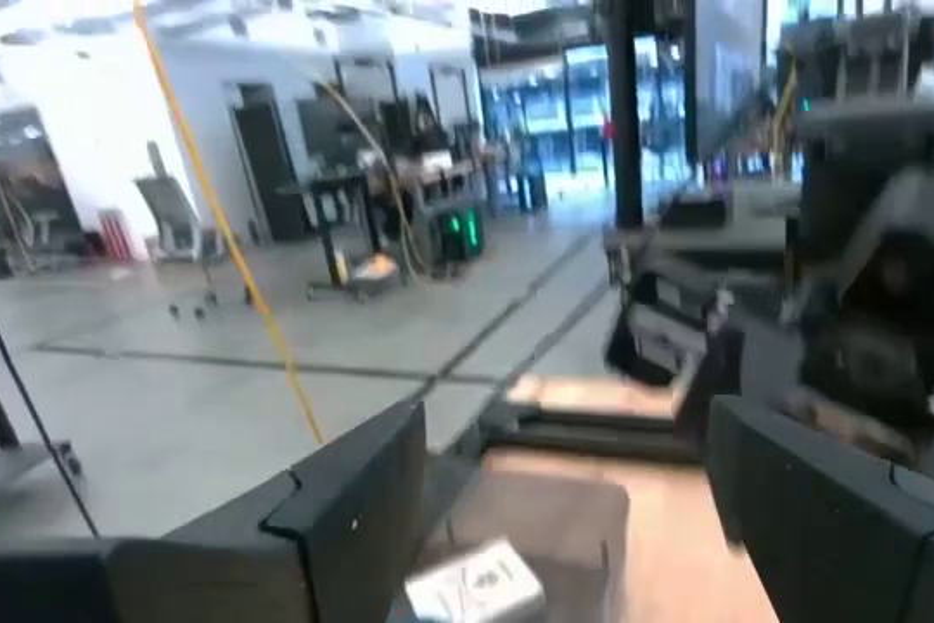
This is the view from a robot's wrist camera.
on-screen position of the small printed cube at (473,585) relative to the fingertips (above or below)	below
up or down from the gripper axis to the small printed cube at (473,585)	down
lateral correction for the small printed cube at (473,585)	left
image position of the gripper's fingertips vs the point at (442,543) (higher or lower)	higher
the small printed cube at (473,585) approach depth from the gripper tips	24 cm
